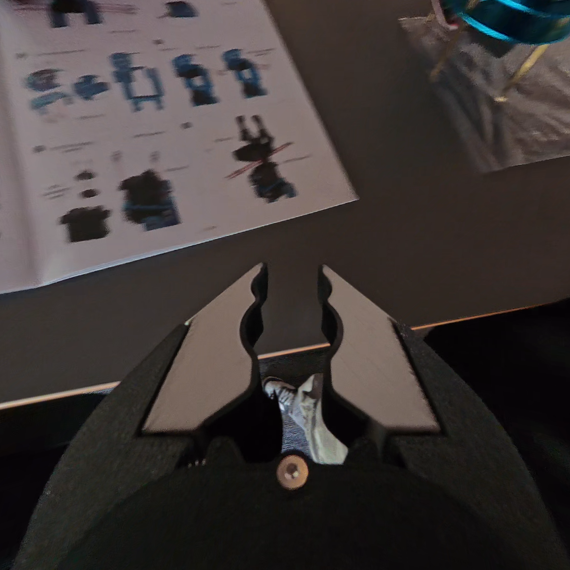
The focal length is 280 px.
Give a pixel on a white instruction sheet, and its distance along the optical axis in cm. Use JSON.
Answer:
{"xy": [138, 114], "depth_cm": 21.1}

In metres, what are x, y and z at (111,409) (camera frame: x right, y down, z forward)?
(-0.041, 0.030, 0.067)

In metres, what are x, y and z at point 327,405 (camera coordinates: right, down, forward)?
(0.012, 0.033, 0.074)

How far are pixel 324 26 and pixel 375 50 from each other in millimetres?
51

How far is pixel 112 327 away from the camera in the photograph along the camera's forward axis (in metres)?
0.167

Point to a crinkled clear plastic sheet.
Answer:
(544, 114)

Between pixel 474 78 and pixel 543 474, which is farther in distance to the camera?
pixel 474 78

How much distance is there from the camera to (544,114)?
9.50 inches

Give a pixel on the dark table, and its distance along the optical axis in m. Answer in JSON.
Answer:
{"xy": [412, 235], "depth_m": 0.199}

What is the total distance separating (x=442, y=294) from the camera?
187mm

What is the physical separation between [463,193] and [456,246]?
0.047 meters

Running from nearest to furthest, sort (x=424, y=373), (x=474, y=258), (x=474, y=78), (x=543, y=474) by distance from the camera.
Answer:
(x=424, y=373)
(x=543, y=474)
(x=474, y=258)
(x=474, y=78)

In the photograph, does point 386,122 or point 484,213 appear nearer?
point 484,213

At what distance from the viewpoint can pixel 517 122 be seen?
0.236 m

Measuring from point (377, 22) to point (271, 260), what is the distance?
0.849 feet

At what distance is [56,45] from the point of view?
0.729 ft

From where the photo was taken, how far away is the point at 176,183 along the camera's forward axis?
0.646 ft

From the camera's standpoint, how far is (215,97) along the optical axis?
22.2cm

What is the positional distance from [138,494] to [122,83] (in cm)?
27.0

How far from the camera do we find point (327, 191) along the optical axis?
0.205 m
